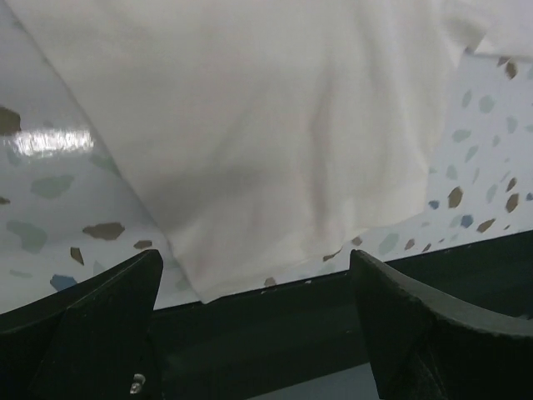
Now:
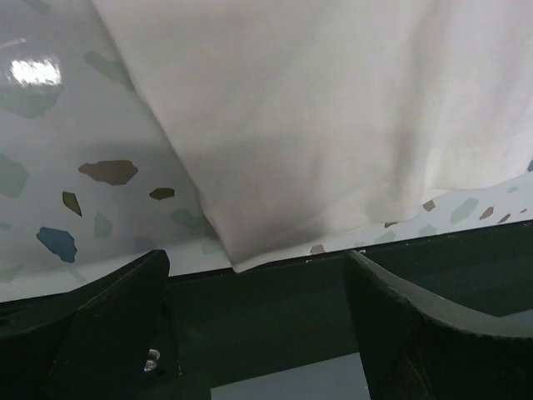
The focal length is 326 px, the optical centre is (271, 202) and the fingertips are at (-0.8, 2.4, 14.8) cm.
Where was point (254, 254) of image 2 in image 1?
[217, 287]
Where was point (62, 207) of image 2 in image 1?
[69, 258]
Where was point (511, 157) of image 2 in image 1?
[406, 200]
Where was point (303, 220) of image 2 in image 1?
[252, 257]
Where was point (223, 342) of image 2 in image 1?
[200, 368]
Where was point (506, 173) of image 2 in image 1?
[407, 212]
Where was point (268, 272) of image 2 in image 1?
[231, 303]
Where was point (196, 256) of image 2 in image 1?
[171, 292]
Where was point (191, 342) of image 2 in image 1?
[172, 368]
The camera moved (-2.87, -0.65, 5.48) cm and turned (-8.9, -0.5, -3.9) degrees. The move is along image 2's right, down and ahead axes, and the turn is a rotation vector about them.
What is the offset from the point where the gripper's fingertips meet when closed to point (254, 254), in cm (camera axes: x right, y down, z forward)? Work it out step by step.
Match in image 1: (217, 287)
Lens distortion: small
Without the rotation = (217, 287) rotated by (8.9, 0.5, 3.9) degrees = (218, 231)
Shift in x = 218 − 254 = -36 px
Pixels from centre = 218 − 271 = -53 px
Depth = (focal length × move right − pixels from centre × move ahead) / shift = (326 × (-2.87) − (-53) × 5.48) / (-36) = (-935.62 − (-290.44)) / (-36) = -645.18 / (-36) = 17.9 cm
Right of the camera = (x − centre x) × depth / focal length = (254 − 271) × 17.9 / 326 = -0.9 cm
Down from the camera = (y − centre y) × depth / focal length = (254 − 202) × 17.9 / 326 = 2.9 cm
Offset = (right, down, depth) − fingertips = (-0.9, 2.9, 17.9) − (-0.8, 2.4, 14.8) = (-0.1, 0.5, 3.1) cm
Would closing now pinch that exact spot? no
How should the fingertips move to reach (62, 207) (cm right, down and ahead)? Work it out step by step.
Match in image 1: (69, 258)
Lens distortion: small, but the parallax is too slight for a reliable depth
Depth ≈ 13.2 cm
Right of the camera = (x − centre x) × depth / focal length = (62 − 271) × 13.2 / 326 = -8.5 cm
Down from the camera = (y − centre y) × depth / focal length = (207 − 202) × 13.2 / 326 = 0.2 cm
Offset = (right, down, depth) − fingertips = (-8.5, 0.2, 13.2) − (-0.8, 2.4, 14.8) = (-7.7, -2.2, -1.6) cm
Would closing now pinch that exact spot? no
